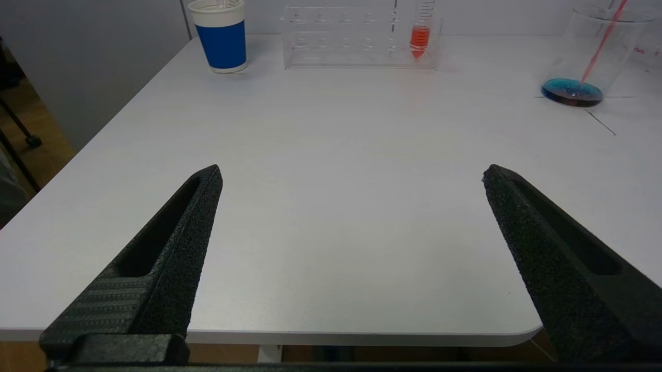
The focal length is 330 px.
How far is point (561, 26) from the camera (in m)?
0.644
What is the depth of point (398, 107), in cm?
42.9
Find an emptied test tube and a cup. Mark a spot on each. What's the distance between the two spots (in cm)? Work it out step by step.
Emptied test tube: pixel (424, 21), depth ≈ 51.4 cm
Cup: pixel (219, 21), depth ≈ 46.0 cm
Offset across the image ≈ 30.1 cm
Depth offset = 51.4 - 46.0 = 5.4 cm
Total distance = √(offset across the image² + depth offset²) = √(30.1² + 5.4²) = 30.6 cm
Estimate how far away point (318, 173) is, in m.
0.329
